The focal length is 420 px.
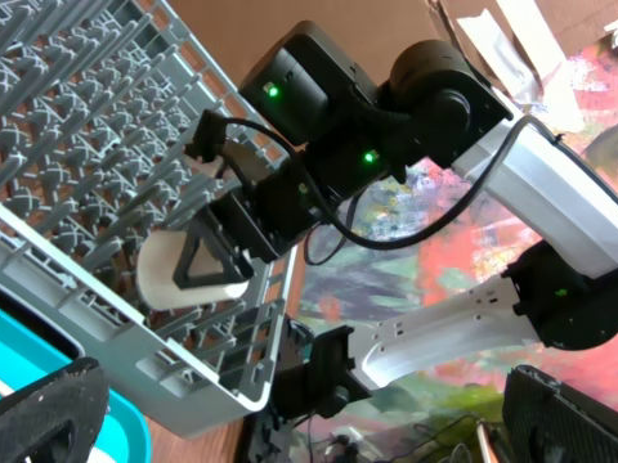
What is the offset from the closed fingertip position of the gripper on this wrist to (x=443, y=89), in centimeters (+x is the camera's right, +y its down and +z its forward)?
(8.7, -12.4, 17.0)

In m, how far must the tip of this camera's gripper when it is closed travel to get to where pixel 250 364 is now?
0.415

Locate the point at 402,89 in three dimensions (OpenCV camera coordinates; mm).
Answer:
(61, -93, 274)

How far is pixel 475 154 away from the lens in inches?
11.62

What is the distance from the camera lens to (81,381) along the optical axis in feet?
0.279

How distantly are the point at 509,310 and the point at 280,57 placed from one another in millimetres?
313

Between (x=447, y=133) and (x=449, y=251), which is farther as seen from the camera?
(x=449, y=251)

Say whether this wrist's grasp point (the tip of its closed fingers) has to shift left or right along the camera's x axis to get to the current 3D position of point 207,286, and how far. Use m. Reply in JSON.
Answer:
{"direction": "left", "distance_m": 0.082}

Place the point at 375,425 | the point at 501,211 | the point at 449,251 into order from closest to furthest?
the point at 501,211, the point at 449,251, the point at 375,425

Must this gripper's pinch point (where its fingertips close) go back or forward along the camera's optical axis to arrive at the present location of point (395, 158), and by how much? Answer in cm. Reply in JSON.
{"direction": "forward", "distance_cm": 20.5}

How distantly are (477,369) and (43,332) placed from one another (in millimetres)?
1097

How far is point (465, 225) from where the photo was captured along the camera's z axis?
3.330 ft

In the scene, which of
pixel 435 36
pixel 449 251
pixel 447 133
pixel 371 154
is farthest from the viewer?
pixel 449 251

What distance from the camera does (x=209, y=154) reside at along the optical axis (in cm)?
34.3

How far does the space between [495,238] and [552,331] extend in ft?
2.246

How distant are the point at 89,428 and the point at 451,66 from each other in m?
0.269

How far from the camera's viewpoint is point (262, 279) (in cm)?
60.4

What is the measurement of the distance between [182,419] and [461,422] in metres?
1.090

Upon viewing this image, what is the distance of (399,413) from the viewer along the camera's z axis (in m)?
1.278

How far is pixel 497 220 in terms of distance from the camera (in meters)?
0.993

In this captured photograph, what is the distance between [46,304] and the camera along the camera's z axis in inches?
13.59

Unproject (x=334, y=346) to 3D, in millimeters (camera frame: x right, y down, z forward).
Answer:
(29, 134, 487)

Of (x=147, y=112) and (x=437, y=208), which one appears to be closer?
(x=147, y=112)

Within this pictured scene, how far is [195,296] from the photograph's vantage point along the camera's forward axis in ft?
1.184

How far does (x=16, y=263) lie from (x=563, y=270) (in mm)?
462

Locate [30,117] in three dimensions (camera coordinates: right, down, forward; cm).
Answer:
(-30.3, -12.4, 44.8)
